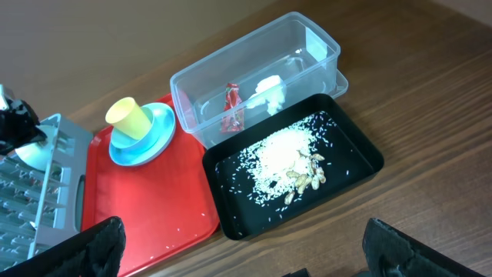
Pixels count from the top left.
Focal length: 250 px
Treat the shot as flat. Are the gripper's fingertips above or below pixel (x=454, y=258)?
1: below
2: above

2

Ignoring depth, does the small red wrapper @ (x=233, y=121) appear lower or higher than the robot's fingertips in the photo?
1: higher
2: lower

1

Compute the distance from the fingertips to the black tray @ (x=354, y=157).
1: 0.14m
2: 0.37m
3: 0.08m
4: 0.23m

2

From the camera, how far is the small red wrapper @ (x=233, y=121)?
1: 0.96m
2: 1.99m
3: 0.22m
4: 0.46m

4

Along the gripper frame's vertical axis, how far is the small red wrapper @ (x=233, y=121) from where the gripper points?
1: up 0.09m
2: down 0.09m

2

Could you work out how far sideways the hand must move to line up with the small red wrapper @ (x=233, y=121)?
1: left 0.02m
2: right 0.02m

1

